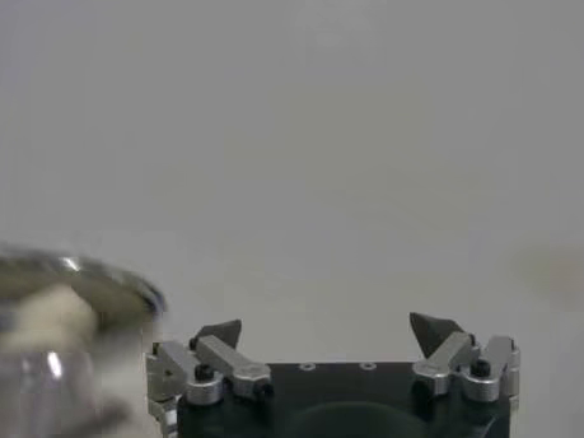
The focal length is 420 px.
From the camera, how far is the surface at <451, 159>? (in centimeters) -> approx. 56.3 centimeters
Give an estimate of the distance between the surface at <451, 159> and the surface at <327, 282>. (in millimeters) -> approx. 243 millimeters
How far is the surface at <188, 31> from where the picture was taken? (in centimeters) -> approx. 70.8 centimeters
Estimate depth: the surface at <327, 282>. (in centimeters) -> approx. 61.3 centimeters
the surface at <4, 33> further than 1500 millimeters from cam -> no
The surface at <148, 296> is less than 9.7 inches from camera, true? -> no
